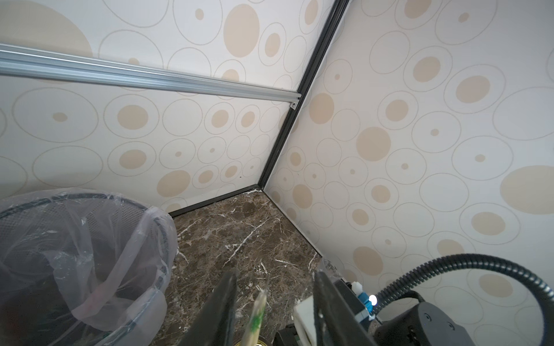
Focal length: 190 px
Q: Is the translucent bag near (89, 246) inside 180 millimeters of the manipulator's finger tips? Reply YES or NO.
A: NO
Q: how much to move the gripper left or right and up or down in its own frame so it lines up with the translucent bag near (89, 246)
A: left: 333 millimeters, then down: 181 millimeters
